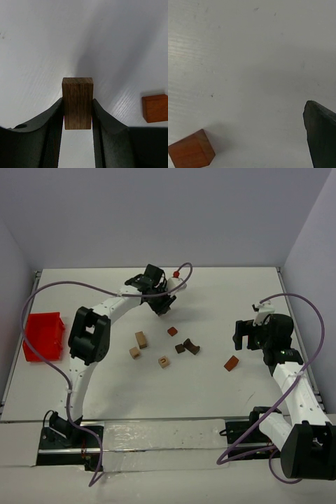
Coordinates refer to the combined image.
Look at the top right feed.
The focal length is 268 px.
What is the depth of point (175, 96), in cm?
27.2
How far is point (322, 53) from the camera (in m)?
0.267
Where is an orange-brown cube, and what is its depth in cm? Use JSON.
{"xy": [191, 150], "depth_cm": 23.7}
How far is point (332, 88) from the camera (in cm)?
26.3
